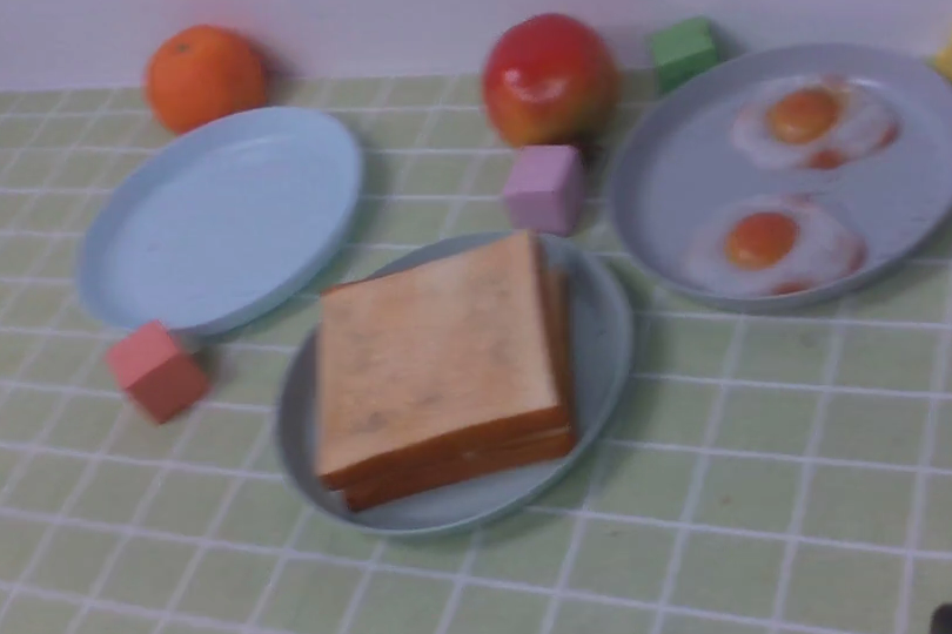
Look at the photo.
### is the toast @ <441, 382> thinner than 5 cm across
No

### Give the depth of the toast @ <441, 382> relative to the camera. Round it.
20 in from the camera.

